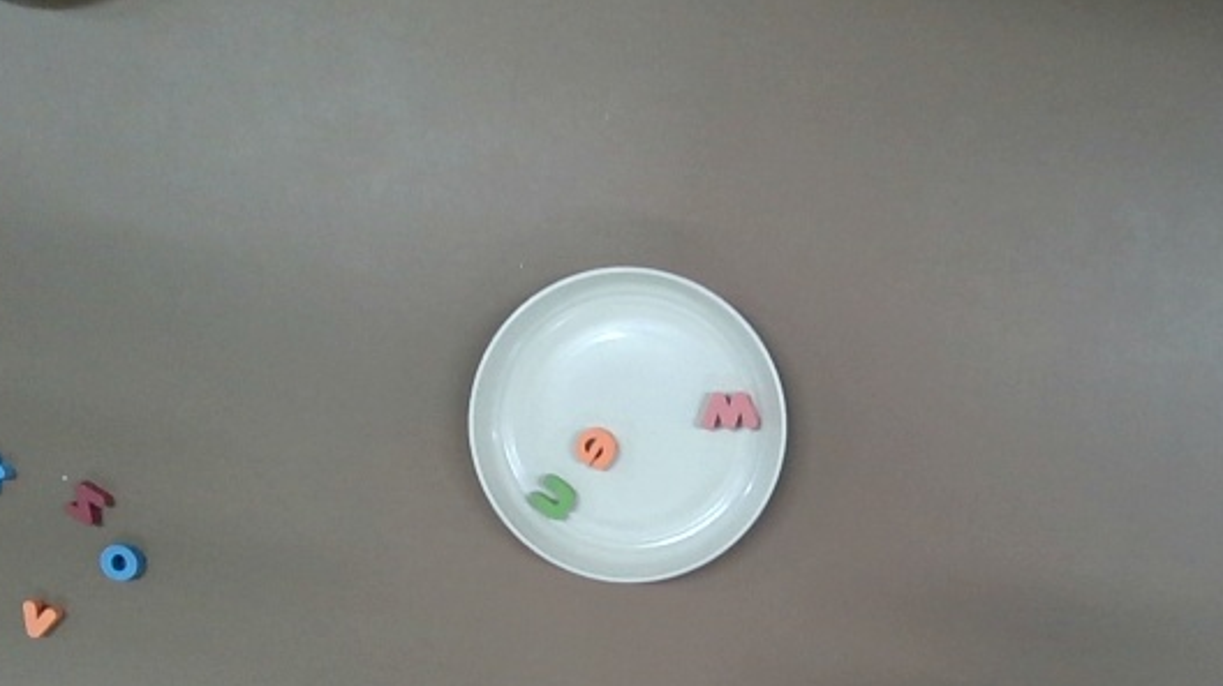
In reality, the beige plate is 201 millimeters wide.
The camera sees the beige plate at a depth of 570 millimeters.
